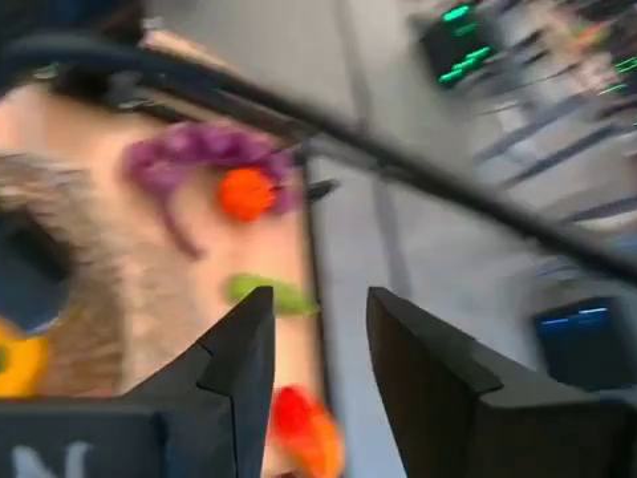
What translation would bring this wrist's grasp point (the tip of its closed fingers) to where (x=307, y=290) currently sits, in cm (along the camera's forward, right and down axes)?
(56.1, -2.0, 6.1)

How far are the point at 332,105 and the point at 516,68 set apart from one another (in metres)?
1.745

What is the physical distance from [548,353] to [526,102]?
1.858m

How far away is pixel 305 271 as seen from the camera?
26.96 inches

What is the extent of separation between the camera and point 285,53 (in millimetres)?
2470

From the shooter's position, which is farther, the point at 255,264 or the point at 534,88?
the point at 534,88

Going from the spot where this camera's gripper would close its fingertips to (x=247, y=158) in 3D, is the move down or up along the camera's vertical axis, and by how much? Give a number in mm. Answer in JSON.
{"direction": "up", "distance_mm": 135}

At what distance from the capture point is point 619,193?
279.2cm

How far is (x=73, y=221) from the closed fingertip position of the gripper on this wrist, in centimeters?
26.4

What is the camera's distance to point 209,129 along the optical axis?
583 mm

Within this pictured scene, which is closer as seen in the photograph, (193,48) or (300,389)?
(300,389)

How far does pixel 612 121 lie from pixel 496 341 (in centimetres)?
185.0

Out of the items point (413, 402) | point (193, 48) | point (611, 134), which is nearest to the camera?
point (413, 402)

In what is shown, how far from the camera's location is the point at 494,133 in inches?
146.15

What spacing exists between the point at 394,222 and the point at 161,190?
2.006 meters

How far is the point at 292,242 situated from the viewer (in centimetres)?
69.2

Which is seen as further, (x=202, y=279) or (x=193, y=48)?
(x=193, y=48)

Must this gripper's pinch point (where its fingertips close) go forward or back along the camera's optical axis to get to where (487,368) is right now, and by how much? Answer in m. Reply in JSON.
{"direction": "back", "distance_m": 0.041}

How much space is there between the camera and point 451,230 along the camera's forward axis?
2.784m

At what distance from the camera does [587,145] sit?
3.222 meters

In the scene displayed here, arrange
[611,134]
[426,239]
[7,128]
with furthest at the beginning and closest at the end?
[611,134], [426,239], [7,128]

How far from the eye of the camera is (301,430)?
0.517 metres

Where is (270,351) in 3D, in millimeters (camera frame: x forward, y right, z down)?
(90, -10, 24)

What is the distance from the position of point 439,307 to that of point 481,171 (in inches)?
59.10

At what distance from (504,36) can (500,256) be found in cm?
182.6

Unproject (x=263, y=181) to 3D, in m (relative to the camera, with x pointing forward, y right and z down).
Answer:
(0.631, -0.083, -0.085)

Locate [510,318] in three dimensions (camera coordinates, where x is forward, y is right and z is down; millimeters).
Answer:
(2739, 1170, 485)
